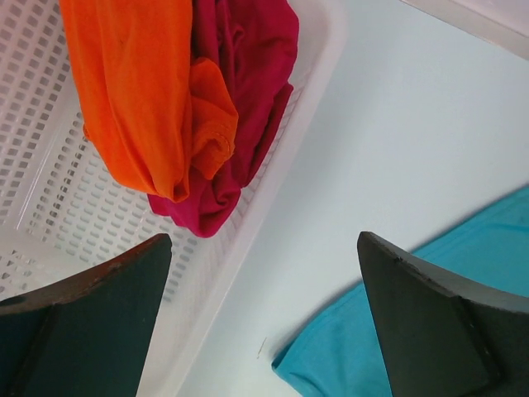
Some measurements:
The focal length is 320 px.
- Suppose the fabric at 159,109 and a cup placed at the exact middle of the image trade positions. Which way does the cup travel, left or right?
= left
- To push the basket at 69,218 out of the shot without it ever being centred, should the camera turn right or left?
= right
